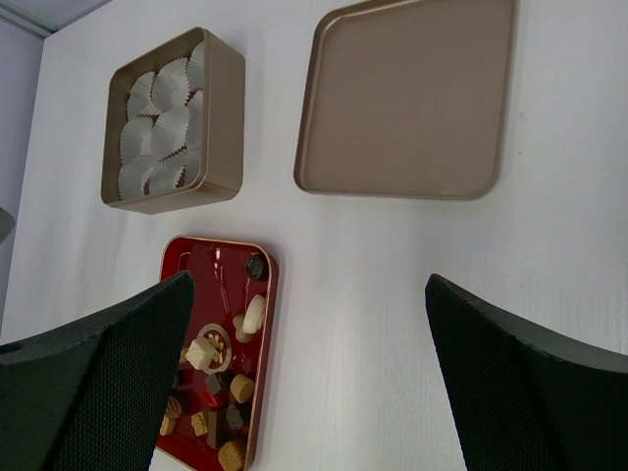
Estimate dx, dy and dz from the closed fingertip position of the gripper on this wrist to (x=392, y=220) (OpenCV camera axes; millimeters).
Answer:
(69, -31, 187)

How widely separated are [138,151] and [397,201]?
0.357 m

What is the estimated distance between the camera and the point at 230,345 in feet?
1.337

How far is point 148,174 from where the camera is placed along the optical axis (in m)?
0.479

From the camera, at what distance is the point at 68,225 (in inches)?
24.76

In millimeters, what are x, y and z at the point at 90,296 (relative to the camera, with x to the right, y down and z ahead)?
(-334, 92, 566)

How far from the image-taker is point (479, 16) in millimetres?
321

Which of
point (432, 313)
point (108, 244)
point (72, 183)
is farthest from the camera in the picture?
point (72, 183)

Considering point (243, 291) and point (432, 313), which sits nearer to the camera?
point (432, 313)

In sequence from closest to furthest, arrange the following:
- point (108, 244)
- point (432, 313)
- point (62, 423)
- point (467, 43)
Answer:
point (62, 423)
point (432, 313)
point (467, 43)
point (108, 244)

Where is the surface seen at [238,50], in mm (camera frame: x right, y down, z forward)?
(-94, -226, 469)

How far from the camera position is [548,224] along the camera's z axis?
0.900 feet

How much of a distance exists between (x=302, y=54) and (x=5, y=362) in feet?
1.364

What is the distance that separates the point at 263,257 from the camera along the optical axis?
390 mm

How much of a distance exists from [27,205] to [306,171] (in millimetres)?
630

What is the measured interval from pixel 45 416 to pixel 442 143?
12.50 inches

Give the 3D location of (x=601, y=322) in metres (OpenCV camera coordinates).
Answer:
(0.188, 0.057, 0.250)

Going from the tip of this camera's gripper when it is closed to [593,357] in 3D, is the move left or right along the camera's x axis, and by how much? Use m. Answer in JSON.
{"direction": "right", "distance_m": 0.055}

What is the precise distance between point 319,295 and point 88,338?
0.288 metres

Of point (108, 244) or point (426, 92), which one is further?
point (108, 244)

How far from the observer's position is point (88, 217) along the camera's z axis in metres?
0.599

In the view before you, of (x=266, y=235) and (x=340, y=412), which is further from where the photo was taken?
(x=266, y=235)

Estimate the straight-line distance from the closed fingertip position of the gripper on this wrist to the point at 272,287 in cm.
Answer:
23.4

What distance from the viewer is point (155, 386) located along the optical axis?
115 millimetres

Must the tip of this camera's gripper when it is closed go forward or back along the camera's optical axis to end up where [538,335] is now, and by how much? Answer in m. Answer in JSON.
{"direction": "back", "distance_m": 0.062}

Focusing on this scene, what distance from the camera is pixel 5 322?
0.706 meters

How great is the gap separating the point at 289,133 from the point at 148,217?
0.790ft
